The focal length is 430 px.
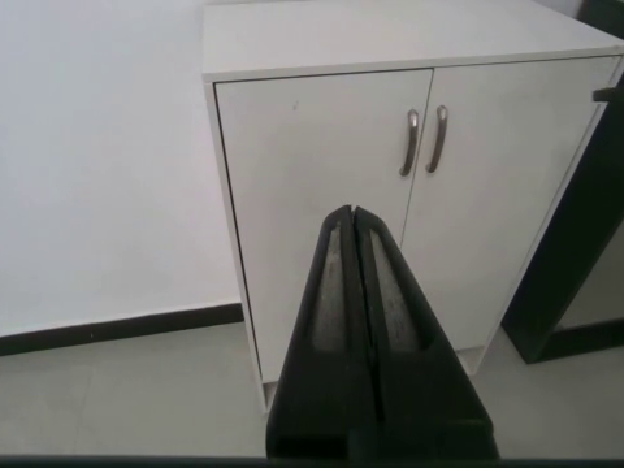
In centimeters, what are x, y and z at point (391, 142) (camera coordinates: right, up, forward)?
(11.1, 12.7, 58.6)

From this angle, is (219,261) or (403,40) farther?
(219,261)

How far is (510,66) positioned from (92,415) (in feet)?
3.921

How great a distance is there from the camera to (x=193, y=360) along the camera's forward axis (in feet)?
3.879

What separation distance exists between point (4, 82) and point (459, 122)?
77.0 centimetres

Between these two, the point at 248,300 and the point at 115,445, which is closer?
the point at 248,300

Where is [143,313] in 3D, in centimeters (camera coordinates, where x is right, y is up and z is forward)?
(-47.1, -22.4, 119.2)

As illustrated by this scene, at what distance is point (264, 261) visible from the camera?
2.230 ft

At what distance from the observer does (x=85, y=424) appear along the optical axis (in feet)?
3.502

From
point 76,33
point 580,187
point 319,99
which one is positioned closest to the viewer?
point 319,99

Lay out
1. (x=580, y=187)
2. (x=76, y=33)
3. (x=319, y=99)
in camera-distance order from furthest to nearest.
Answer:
1. (x=580, y=187)
2. (x=76, y=33)
3. (x=319, y=99)

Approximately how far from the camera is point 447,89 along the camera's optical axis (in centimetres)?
55.8

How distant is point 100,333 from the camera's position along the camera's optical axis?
119.4 cm

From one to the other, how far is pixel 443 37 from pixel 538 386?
0.992 metres

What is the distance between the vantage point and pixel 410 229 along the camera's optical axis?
71.8 centimetres

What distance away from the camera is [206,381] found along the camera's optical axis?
114.3cm

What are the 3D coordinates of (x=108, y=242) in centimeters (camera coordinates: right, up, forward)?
(-48.2, -2.0, 101.1)

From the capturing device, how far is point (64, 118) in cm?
80.6

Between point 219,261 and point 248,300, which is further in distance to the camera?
point 219,261

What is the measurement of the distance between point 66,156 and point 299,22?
0.549 meters

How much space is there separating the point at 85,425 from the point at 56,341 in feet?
0.854

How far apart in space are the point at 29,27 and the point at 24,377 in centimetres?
91.1

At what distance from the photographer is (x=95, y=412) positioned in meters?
1.087
